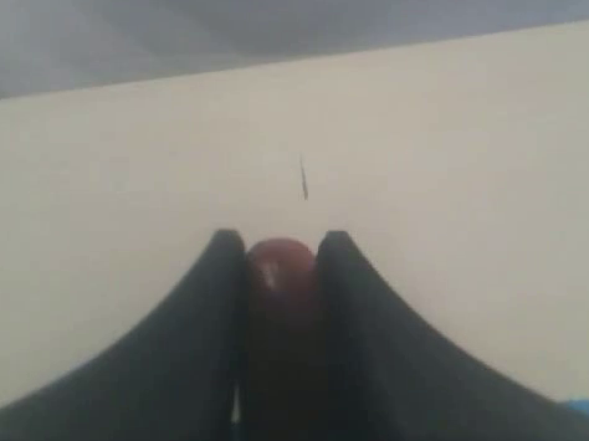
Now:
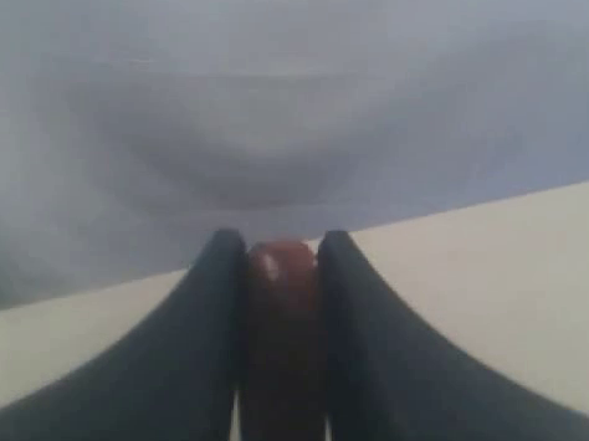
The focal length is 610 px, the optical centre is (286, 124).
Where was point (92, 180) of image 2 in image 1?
[92, 3]
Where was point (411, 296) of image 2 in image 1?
[488, 117]
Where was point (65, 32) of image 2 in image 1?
out of view
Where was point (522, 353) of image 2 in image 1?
out of view
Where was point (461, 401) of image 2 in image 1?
on the gripper
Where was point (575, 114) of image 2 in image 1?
out of view
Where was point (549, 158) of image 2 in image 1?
out of view
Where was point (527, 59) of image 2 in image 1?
out of view
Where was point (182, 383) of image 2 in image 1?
on the gripper
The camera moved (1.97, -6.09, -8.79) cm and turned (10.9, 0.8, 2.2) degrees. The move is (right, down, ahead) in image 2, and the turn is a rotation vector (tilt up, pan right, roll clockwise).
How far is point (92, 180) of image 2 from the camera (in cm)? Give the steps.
Same point in image 1: (92, 3)
Lens distortion: small
With the camera's turn undone = (92, 3) rotated by (-10.9, -0.8, -2.2) degrees = (84, 128)
Parallax in y = 128 - 180 = -52 px
Pixels from centre = 128 - 124 = 4 px
Depth = (focal length * move down - pixels from centre * move ahead) / parallax = (610 * (-6.09) - 4 * (-8.79)) / (-52) = (-3714.9 - (-35.16)) / (-52) = -3679.74 / (-52) = 70.8 cm
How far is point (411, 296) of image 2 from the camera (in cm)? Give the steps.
Same point in image 1: (488, 117)
Lens distortion: small
With the camera's turn undone = (488, 117) rotated by (-10.9, -0.8, -2.2) degrees = (483, 226)
Parallax in x = 483 - 411 = 72 px
Pixels from centre = 483 - 286 = 197 px
Depth = (focal length * move right - pixels from centre * move ahead) / parallax = (610 * 1.97 - 197 * (-8.79)) / 72 = (1201.7 - (-1731.63)) / 72 = 2933.33 / 72 = 40.7 cm
